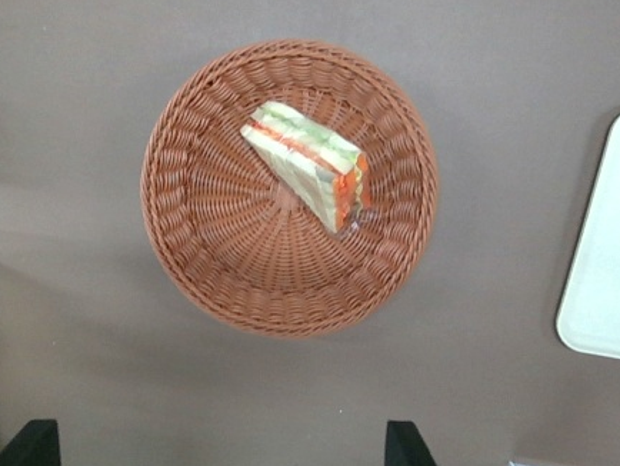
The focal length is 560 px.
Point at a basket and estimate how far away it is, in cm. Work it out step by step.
Pixel: (237, 240)
Edges: (289, 40), (289, 336)
Apparent span = 336 - 40 = 296 px
Actual span ≈ 29.0 cm
Distance from the camera = focal length * actual span / apparent span = 560 * 29.0 / 296 = 54.9 cm
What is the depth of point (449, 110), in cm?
56.9
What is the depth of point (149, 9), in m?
0.575
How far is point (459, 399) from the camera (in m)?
0.631
